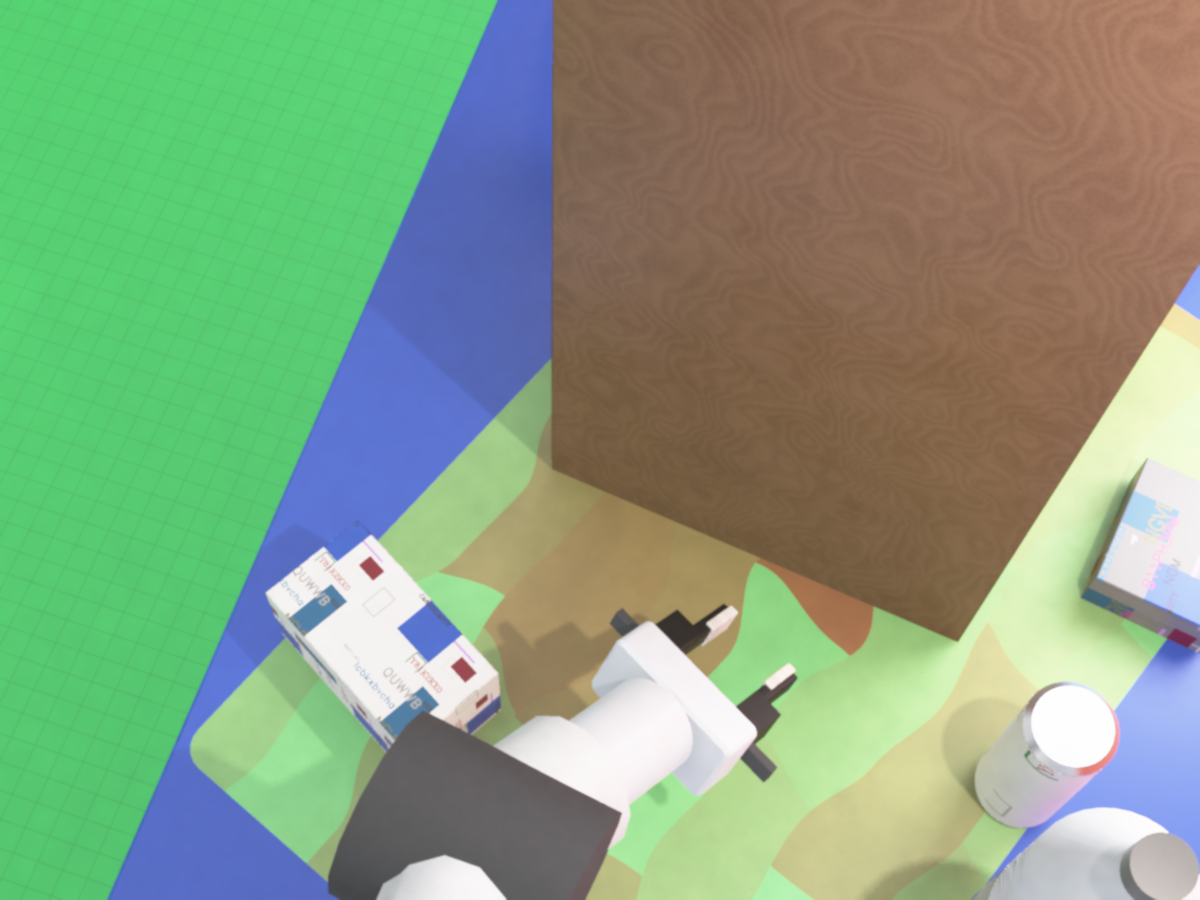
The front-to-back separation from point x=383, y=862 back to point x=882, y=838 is 27 centimetres.
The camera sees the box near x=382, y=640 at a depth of 108 centimetres.
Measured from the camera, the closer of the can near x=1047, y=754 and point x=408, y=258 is the can near x=1047, y=754.
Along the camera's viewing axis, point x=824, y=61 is 73 centimetres out.
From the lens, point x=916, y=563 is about 109 centimetres away.
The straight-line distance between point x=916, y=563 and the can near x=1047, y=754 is 14 centimetres.
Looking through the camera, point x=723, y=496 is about 113 centimetres away.
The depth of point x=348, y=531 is 111 centimetres.
